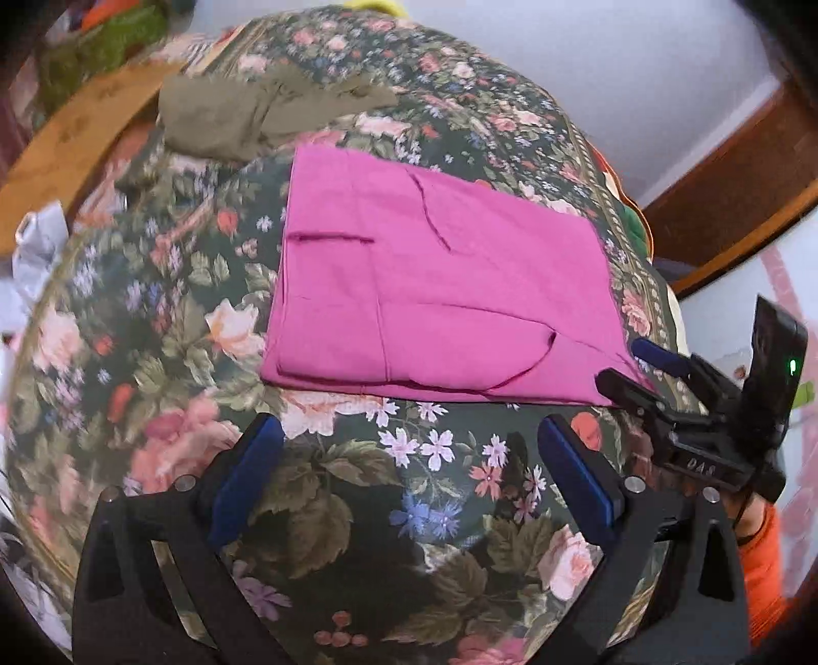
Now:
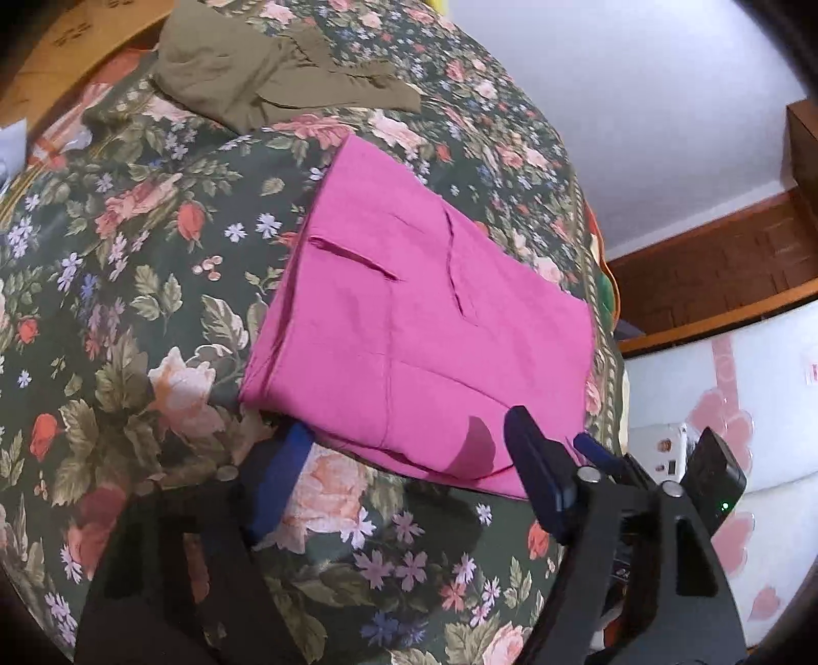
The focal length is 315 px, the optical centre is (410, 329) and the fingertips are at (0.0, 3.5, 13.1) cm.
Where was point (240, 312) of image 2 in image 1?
[274, 270]
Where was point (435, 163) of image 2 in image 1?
[424, 140]
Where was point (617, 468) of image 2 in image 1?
[683, 367]
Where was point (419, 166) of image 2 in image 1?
[411, 146]
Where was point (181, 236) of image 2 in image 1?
[222, 232]
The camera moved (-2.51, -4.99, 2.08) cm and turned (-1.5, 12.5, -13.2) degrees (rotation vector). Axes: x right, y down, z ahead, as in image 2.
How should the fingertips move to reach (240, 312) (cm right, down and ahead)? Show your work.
In image 1: (274, 270)
Lens distortion: too large to triangulate
Depth: about 12.4 cm
Right of the camera: about -7.4 cm
Down from the camera: about -0.8 cm
Offset = (right, down, depth) - fingertips = (-7.4, -0.8, 12.4) - (0.0, 3.5, 13.1) = (-7.4, -4.3, -0.7) cm
Would closing now pinch that exact spot? no
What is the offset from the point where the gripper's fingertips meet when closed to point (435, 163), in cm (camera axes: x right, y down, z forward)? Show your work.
In image 1: (424, 140)
Lens distortion: too large to triangulate
Depth: about 26.7 cm
Right of the camera: about 2.4 cm
Down from the camera: about -15.7 cm
Offset = (right, down, depth) - fingertips = (2.4, -15.7, 26.7) - (0.0, 3.5, 13.1) = (2.4, -19.2, 13.6) cm
Would closing now pinch that exact spot? no
